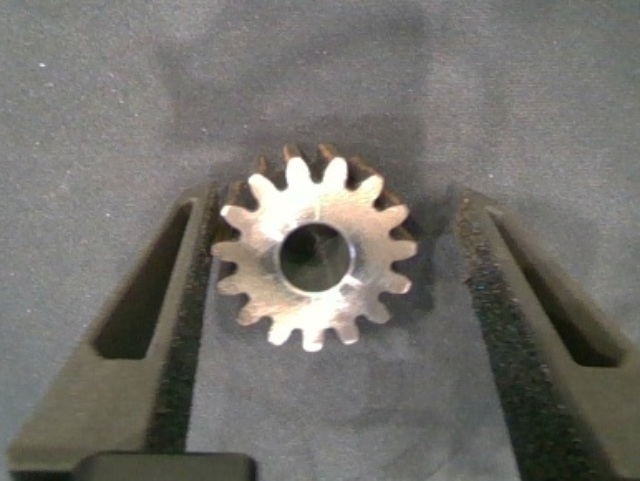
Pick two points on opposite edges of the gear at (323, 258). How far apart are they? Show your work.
Real span ~ 3.4 cm
Edges: (241, 206), (379, 293)
Apparent span = sqrt((379 - 241)**2 + (293 - 206)**2) = 163 px
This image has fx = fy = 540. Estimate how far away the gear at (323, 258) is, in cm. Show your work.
Distance = focal length * real span / apparent span = 540 * 3.4 / 163 = 11.3 cm
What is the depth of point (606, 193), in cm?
13.6
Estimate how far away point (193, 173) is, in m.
0.128
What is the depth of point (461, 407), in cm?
15.1
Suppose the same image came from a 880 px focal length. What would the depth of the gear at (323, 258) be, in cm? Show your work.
Distance = focal length * real span / apparent span = 880 * 3.4 / 163 = 18.4 cm
